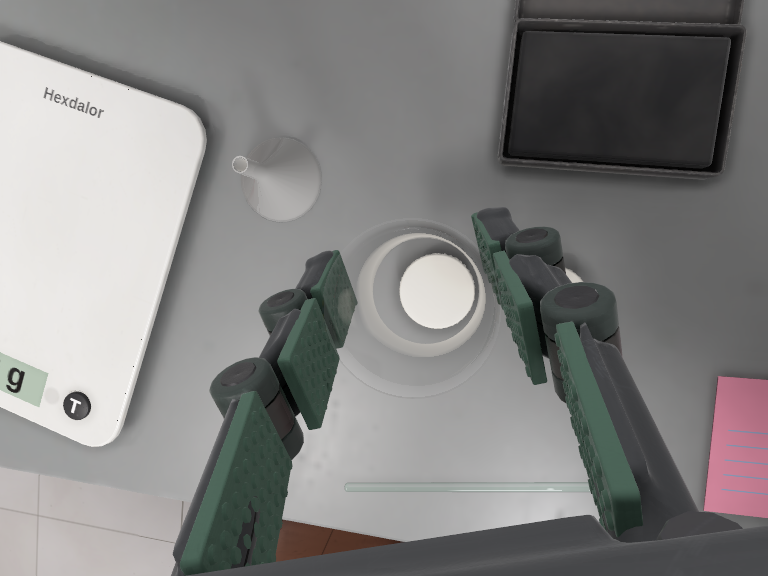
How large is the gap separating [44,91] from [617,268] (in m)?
0.349

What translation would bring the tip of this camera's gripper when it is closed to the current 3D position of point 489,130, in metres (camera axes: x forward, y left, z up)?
(0.102, -0.049, 0.086)

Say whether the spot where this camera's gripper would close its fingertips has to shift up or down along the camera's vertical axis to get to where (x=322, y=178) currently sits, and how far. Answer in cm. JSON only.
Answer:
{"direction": "up", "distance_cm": 6.3}

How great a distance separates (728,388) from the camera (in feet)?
0.860

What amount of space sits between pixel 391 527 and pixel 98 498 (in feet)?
4.097

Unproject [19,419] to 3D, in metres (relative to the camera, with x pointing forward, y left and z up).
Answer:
(0.334, 0.250, -0.090)

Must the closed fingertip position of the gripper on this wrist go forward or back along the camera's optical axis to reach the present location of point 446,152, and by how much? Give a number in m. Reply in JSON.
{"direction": "forward", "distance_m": 0.106}

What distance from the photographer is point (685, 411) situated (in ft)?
0.881

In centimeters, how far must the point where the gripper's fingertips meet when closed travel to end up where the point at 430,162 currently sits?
13.0

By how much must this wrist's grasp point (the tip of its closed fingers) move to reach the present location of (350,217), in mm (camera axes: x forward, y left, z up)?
(118, 29, 40)

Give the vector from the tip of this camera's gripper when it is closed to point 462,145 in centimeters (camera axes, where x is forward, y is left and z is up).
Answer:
(10.5, -3.5, 7.9)

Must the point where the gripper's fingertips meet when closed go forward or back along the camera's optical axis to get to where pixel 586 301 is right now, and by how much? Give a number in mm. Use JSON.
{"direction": "back", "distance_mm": 66}

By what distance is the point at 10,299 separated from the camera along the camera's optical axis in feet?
1.007

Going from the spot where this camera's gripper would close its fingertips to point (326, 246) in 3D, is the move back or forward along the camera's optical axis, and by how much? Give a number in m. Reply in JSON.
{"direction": "forward", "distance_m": 0.121}

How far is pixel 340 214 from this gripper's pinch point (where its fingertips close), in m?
0.131

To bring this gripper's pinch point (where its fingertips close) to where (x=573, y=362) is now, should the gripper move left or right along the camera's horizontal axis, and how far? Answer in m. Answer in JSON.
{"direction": "right", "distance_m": 0.025}

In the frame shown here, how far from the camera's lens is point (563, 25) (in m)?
0.250

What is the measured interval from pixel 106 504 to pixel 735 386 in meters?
1.411

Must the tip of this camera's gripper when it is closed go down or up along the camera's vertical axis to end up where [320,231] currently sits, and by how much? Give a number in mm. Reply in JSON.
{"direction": "up", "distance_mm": 32}

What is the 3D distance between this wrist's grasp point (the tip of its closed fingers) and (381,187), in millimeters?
128
